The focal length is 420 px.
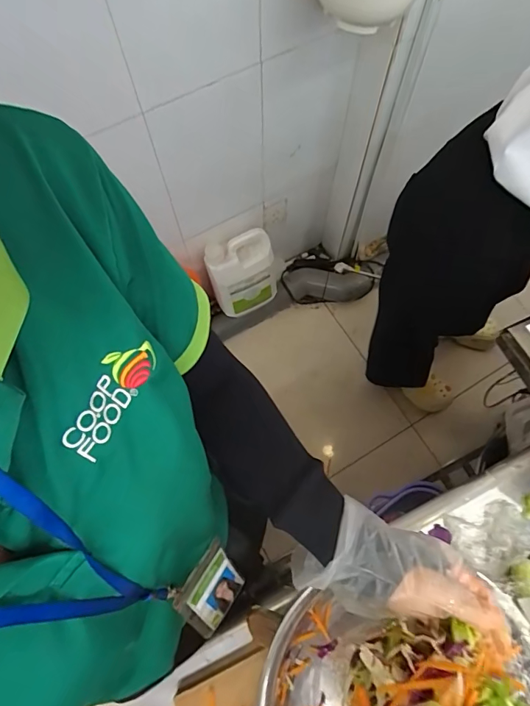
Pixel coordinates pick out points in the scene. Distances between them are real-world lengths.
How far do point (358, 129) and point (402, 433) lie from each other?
923mm

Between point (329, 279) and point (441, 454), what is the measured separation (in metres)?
0.695

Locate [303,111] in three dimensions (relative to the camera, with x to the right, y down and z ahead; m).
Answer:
(0.092, -0.576, 1.010)

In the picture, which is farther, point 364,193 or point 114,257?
point 364,193

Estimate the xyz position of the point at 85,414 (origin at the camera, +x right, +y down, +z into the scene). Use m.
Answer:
(-0.100, 0.034, 0.237)

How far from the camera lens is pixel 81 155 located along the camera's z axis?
229 mm

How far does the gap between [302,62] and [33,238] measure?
2.912 feet

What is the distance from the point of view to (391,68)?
3.127 feet

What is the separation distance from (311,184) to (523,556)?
110.7 centimetres

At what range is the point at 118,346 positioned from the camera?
0.253 meters

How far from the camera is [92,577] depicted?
25.5 cm

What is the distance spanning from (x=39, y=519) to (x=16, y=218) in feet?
0.491

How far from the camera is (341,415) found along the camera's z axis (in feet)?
4.740

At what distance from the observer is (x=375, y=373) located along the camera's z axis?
4.391 ft

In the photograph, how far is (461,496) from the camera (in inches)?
20.78

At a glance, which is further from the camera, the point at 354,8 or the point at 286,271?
the point at 286,271

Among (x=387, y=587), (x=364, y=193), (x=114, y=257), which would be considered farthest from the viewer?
(x=364, y=193)

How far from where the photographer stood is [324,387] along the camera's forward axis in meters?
1.477

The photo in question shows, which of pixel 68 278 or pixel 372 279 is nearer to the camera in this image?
pixel 68 278

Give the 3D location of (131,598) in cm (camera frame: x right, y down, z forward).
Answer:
(-9.0, 16.6, 28.6)

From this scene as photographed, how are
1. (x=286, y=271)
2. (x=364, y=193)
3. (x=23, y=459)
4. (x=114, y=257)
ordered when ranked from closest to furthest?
(x=23, y=459) → (x=114, y=257) → (x=364, y=193) → (x=286, y=271)

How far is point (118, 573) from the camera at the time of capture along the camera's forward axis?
25.8cm

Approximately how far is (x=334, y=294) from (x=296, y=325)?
0.178 metres
